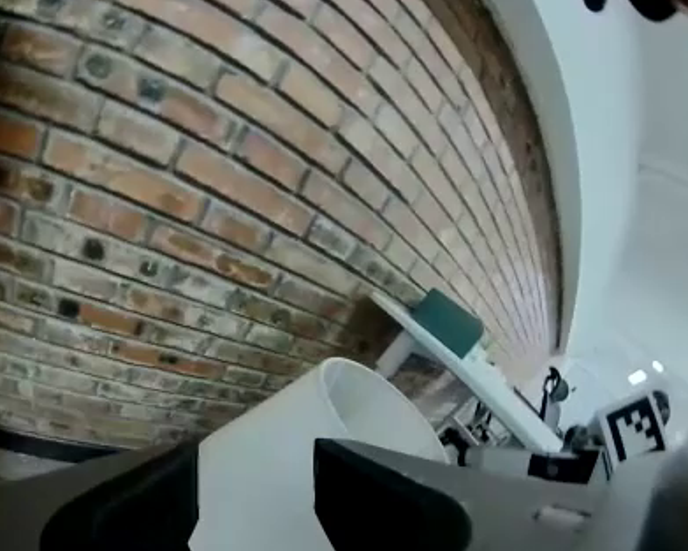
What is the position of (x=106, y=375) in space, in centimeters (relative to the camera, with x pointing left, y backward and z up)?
(43.2, -34.4, -18.4)

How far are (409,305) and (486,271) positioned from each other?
0.369 metres

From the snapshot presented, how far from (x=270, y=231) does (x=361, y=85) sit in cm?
28.9

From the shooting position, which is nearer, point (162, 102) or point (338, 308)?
point (162, 102)

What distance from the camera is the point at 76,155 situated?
8.57 inches

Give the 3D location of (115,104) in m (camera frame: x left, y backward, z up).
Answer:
(0.262, -0.228, 0.230)

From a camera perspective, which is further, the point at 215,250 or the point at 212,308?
the point at 212,308

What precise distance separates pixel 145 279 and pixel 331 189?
343 millimetres

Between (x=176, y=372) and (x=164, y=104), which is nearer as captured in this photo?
(x=164, y=104)

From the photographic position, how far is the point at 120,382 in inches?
14.42

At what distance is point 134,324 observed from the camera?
347 millimetres

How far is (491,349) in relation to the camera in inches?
53.14

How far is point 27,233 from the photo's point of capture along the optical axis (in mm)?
200

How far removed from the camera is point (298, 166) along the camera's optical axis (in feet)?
1.348

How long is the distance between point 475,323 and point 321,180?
40.6 centimetres

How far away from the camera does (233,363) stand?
49.9 centimetres

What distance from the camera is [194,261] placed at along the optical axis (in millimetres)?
371
